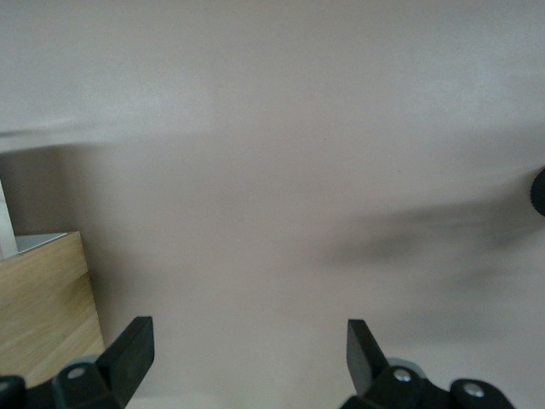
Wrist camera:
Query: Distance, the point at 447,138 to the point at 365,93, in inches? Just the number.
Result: 5.8
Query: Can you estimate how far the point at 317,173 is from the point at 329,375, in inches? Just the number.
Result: 14.6
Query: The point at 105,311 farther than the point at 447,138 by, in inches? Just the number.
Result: 3.2
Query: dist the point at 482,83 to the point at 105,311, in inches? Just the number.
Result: 29.1
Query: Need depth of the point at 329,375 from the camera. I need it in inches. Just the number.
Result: 23.7
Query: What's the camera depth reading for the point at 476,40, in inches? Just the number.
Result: 19.2
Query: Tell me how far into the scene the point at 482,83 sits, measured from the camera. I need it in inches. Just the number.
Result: 19.6
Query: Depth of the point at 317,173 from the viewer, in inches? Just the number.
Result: 21.1
